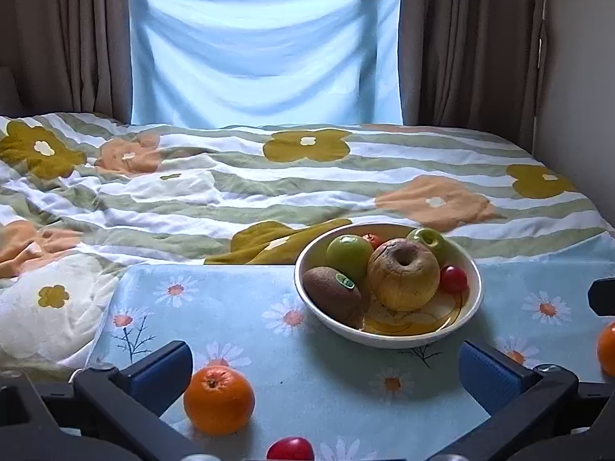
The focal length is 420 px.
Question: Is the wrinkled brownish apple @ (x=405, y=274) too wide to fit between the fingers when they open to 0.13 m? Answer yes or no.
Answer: No

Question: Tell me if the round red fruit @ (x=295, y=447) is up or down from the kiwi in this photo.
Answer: Down

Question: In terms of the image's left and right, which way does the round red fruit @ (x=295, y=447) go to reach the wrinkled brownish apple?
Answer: Right

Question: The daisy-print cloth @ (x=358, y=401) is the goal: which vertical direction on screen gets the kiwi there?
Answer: Down

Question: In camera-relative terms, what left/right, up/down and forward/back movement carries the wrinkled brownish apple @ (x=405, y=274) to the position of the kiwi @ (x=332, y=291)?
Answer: 0.07 m to the left, 0.02 m down, 0.01 m forward

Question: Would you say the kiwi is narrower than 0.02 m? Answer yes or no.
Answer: No

